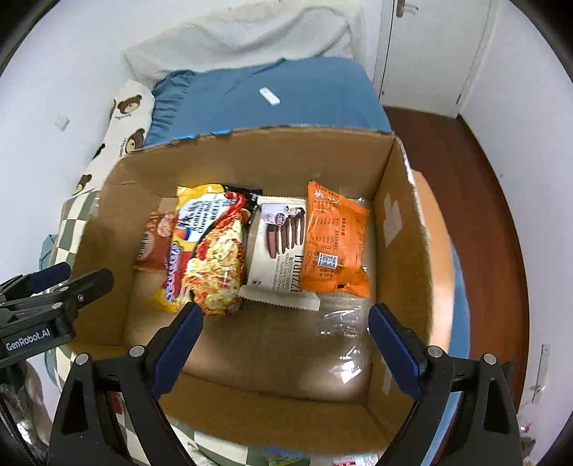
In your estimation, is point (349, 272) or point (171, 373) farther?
point (349, 272)

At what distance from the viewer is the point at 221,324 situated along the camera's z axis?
22.4 cm

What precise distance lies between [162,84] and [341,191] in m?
1.532

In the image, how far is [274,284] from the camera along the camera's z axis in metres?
0.206

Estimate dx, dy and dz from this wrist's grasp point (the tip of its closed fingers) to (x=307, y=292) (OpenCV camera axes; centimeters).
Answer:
(1.9, 1.0, 7.4)

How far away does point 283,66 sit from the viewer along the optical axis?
38.55 inches

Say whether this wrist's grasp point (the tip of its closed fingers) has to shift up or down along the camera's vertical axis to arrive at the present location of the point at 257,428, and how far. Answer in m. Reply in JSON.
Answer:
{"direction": "down", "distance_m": 0.098}

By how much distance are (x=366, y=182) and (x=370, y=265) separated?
9.2 centimetres

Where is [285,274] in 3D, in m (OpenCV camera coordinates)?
(0.001, 0.030, 0.208)

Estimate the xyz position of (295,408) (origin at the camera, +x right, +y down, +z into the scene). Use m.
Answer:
(0.009, 0.150, 0.159)

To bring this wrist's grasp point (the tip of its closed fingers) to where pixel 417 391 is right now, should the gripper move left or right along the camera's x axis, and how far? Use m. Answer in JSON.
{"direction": "right", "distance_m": 0.045}

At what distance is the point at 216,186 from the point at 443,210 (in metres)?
1.306

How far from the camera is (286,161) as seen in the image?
223 mm

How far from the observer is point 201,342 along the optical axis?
219 millimetres

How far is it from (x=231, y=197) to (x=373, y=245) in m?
0.175

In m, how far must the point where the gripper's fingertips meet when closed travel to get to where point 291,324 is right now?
0.098

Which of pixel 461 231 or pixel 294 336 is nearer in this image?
pixel 294 336

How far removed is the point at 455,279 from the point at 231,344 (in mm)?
262

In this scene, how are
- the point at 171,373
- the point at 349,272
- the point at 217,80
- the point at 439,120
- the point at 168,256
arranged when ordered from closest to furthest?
the point at 171,373, the point at 349,272, the point at 168,256, the point at 217,80, the point at 439,120

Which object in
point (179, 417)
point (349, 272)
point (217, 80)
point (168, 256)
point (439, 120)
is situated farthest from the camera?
point (439, 120)

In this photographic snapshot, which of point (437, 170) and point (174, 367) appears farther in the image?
point (437, 170)

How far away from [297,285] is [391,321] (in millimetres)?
121

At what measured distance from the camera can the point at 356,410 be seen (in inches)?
6.03

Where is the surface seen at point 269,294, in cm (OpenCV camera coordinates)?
(-1.4, 5.0, 20.8)

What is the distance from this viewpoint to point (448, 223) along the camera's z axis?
103.6 centimetres

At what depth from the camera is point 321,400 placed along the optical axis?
179mm

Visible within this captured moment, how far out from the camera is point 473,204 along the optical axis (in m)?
1.057
